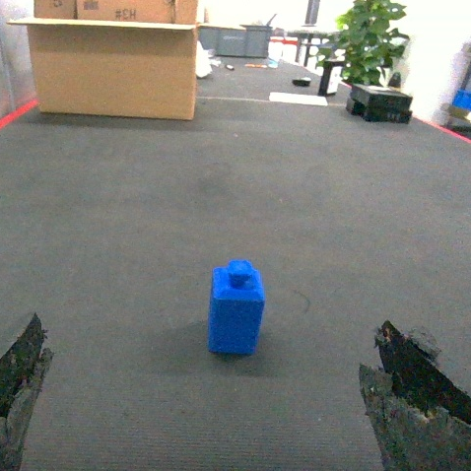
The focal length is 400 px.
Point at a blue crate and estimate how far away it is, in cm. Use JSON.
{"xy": [237, 298], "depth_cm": 35.4}
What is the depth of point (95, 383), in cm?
35.6
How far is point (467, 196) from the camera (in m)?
0.77
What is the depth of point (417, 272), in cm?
52.5
